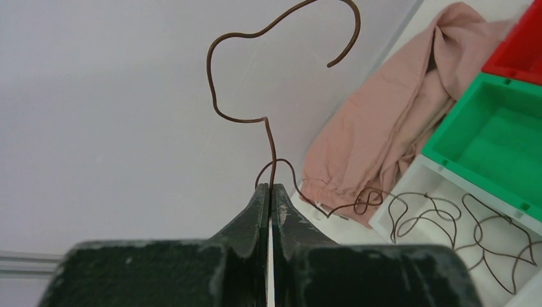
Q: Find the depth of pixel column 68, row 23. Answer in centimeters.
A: It's roughly 36 cm from the lens.
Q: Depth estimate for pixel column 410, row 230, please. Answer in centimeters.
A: Estimated at 42 cm.
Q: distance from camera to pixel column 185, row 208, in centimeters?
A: I'd estimate 58 cm.
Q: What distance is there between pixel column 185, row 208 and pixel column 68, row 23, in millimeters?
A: About 368 mm apart.
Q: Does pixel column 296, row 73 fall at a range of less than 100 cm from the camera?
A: yes
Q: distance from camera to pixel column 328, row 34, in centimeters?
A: Close to 52 cm.
